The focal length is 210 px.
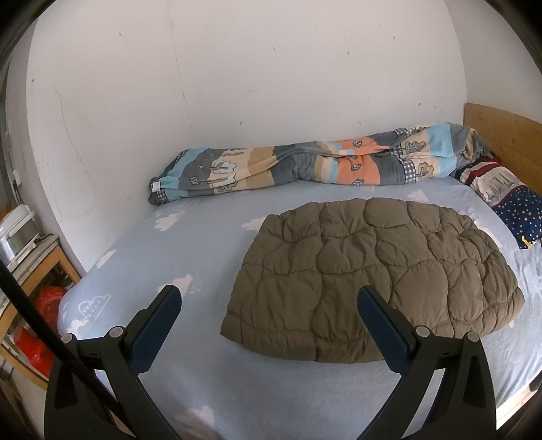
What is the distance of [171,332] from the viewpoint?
0.337 metres

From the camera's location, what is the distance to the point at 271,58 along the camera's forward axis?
0.903 metres

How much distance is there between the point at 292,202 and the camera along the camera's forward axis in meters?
0.704

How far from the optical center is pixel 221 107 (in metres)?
1.114

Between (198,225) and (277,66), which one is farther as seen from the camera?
(277,66)

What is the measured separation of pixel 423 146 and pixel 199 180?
0.991 m

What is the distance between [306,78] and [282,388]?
1294 millimetres

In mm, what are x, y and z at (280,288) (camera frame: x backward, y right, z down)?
(-278, 14, 85)

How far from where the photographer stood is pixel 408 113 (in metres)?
0.910

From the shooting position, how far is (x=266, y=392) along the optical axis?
0.722 ft

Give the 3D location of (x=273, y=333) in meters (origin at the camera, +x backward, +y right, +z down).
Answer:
(-0.231, 0.005, 0.130)

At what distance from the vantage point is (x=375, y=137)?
2.710 ft

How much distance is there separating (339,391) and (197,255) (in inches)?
18.06

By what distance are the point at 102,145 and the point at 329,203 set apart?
864 mm

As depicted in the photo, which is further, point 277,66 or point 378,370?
point 277,66

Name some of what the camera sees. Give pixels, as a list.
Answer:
- olive-brown quilted puffy garment (373, 281)

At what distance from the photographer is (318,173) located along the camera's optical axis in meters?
0.778

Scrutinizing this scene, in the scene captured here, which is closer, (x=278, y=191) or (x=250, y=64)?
(x=278, y=191)
